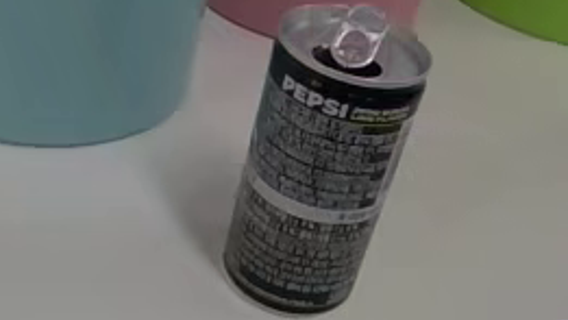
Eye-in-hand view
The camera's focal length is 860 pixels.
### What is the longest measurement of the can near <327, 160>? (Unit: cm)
Around 11.5 cm.

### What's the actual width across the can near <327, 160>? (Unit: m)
Around 0.050 m.

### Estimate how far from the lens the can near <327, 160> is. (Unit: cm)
Around 28.0 cm.

